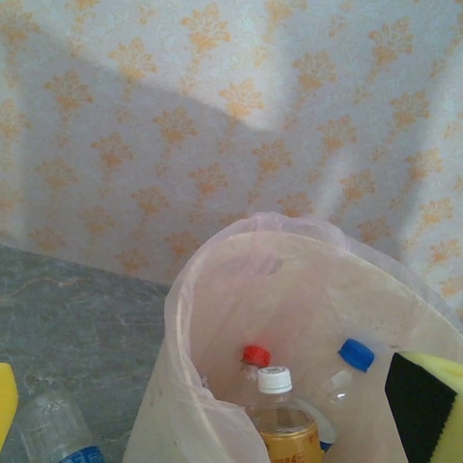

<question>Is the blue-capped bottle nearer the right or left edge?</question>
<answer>Left.</answer>
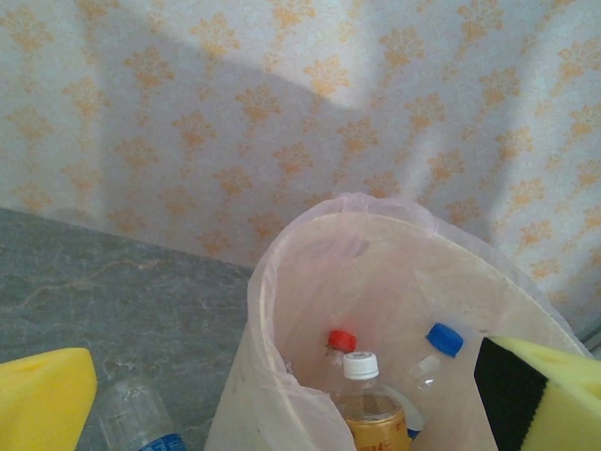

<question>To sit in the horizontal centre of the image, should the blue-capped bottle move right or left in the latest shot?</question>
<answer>Right.</answer>
